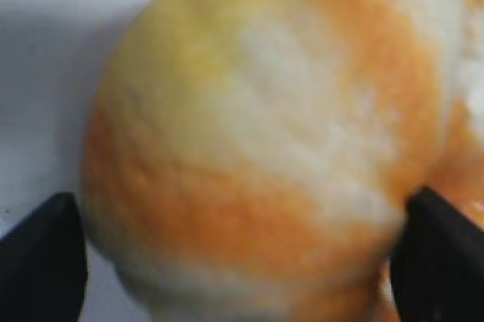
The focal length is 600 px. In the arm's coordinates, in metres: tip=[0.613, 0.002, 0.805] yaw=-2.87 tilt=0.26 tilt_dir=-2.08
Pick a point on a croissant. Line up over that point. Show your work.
Croissant: pixel (295, 150)
Where the gripper would land: (243, 241)
Error right in the image ≈ 0.005 m
Error up in the image ≈ 0.025 m
Image right, in the arm's axes = (cos(yaw), sin(yaw)) = (cos(-2.87), sin(-2.87)) = (-0.963, -0.268)
Image up, in the arm's axes = (-sin(yaw), cos(yaw)) = (0.268, -0.963)
Move = error right * image right + error up * image up = 0.005 * (-0.963, -0.268) + 0.025 * (0.268, -0.963) = (0.002, -0.025) m
New position = tip + move = (0.613, 0.002) + (0.002, -0.025) = (0.615, -0.023) m
Distance to move = sqrt(0.002^2 + (-0.025)^2) = 0.025 m
Lined up to begin with (within 0.02 m)? 0.025 >= 0.02, so no
